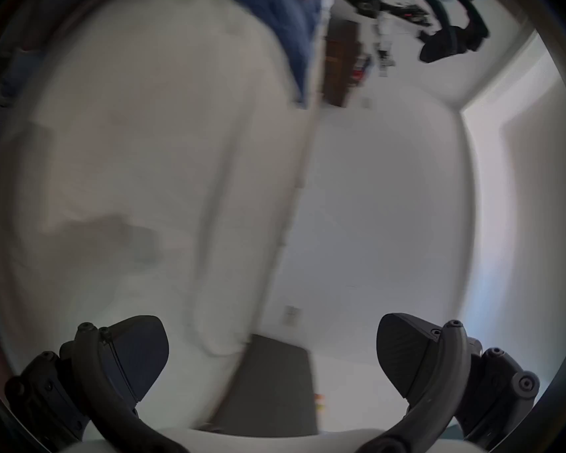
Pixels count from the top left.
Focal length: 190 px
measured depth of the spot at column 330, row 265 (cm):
115.7
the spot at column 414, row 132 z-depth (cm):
123.5
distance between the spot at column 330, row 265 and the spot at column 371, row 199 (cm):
54.0
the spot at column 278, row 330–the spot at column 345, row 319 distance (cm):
43.5
